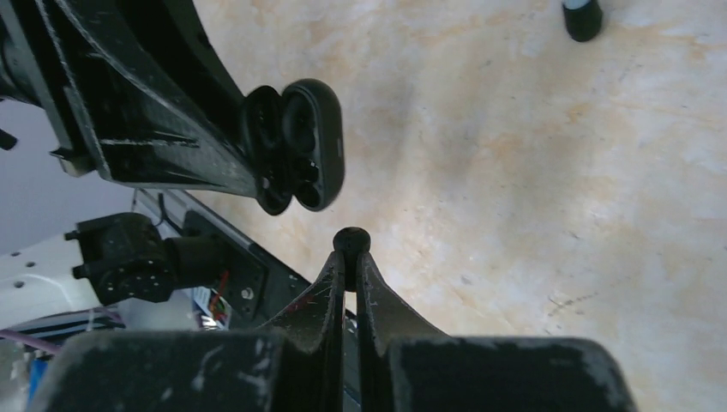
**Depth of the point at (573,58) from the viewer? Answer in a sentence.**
From where the picture was taken, the point at (573,58) is about 230 millimetres away.

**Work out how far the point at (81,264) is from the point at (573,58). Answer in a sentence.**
The segment joining the point at (81,264) and the point at (573,58) has a length of 436 millimetres.

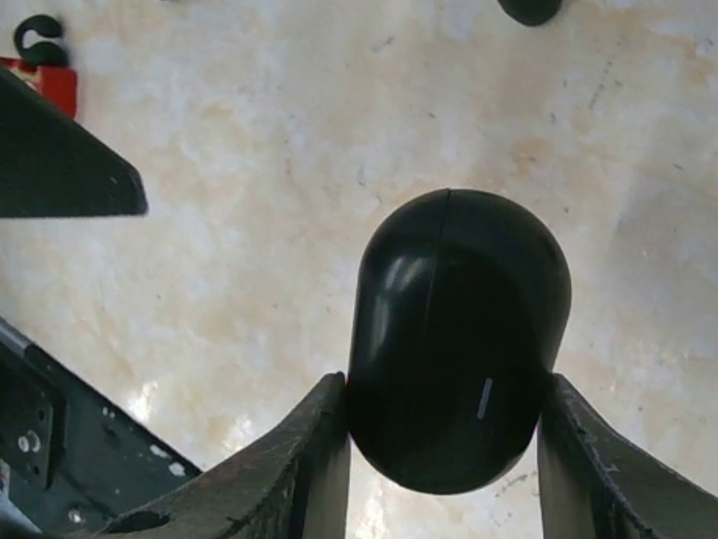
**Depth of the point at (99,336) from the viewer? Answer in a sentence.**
From where the picture was taken, the point at (99,336) is about 405 millimetres away.

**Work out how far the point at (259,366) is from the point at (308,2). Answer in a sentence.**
The segment joining the point at (259,366) and the point at (308,2) has a length of 161 millimetres.

